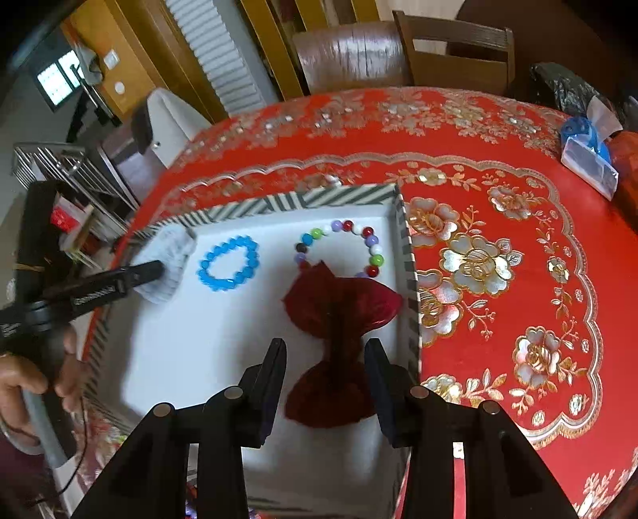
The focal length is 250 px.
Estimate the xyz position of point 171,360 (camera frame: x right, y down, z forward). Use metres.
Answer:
(-0.140, 0.071, 0.191)

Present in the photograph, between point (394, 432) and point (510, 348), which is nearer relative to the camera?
point (394, 432)

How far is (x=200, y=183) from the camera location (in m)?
0.321

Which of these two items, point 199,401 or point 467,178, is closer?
point 199,401

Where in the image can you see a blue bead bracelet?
(229, 284)

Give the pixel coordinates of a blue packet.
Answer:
[586,160]

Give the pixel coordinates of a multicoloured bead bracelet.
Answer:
(373,262)

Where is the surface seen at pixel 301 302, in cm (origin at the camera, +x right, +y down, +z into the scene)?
(-1.4, 1.3, 16.8)

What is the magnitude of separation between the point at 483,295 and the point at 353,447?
0.453ft

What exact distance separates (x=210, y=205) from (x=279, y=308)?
7.49 inches

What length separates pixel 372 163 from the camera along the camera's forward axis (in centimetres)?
24.1

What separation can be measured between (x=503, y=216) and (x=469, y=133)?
150mm

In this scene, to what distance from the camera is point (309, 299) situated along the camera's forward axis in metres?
0.164

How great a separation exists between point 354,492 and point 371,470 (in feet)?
0.064

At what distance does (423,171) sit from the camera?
0.719 ft

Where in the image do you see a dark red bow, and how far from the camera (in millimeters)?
(343, 300), 152 millimeters

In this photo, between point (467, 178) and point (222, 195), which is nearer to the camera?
point (467, 178)

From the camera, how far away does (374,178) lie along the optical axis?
22.9 cm

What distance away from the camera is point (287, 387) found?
0.157m

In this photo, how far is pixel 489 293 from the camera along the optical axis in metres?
0.151

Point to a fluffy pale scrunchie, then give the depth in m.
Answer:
(172, 256), 0.217 m

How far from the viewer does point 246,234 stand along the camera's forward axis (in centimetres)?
23.1
